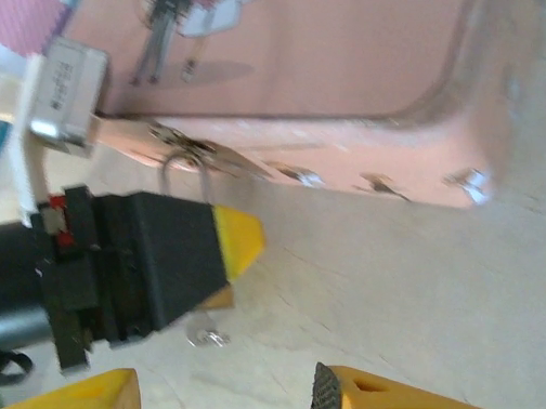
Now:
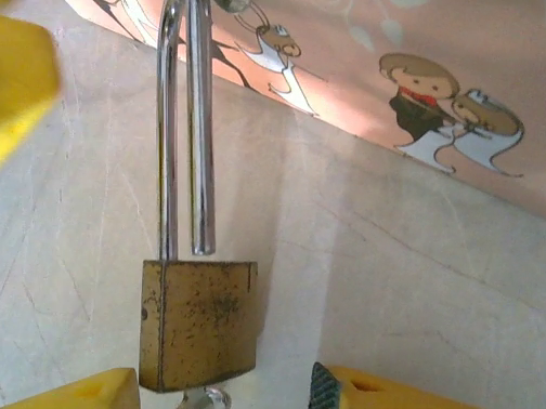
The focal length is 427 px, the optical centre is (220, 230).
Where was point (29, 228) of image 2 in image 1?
hidden
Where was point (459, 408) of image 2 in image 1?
on the gripper
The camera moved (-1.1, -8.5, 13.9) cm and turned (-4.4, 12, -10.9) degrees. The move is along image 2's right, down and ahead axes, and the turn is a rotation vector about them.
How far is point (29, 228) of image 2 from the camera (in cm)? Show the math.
Same point in image 1: hidden, so can't triangulate
Depth by eye ≈ 15.0 cm
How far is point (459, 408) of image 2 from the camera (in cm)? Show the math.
Same point in image 1: it moves with the camera, so can't triangulate
Depth by eye ≈ 7.0 cm
